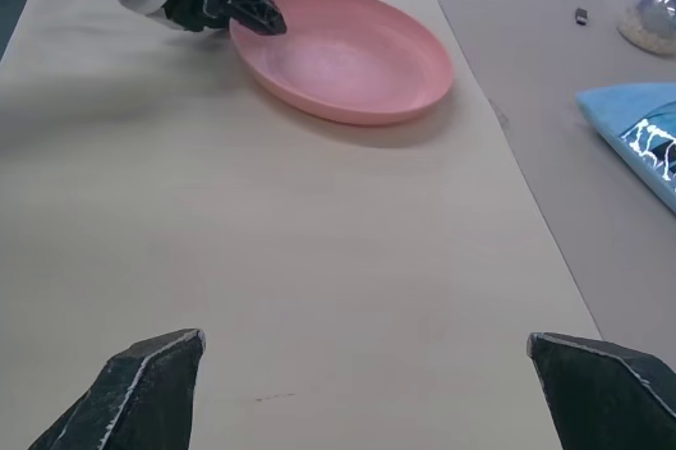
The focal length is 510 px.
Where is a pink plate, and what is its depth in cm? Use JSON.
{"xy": [357, 62], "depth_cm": 47.6}
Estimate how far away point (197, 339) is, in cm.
9.9
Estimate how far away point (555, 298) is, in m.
0.354
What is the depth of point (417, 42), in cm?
49.2
